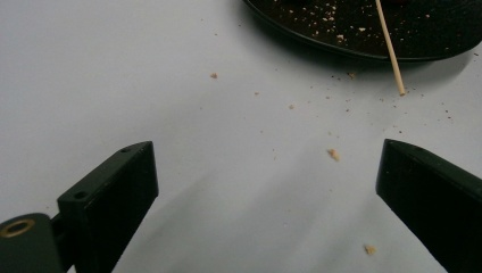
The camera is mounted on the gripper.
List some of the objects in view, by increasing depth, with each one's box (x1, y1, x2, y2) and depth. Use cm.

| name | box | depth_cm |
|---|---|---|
| brown crumb | [364, 245, 376, 256] | 11.1 |
| brown crumb | [327, 149, 340, 162] | 13.9 |
| black plate | [244, 0, 482, 63] | 19.3 |

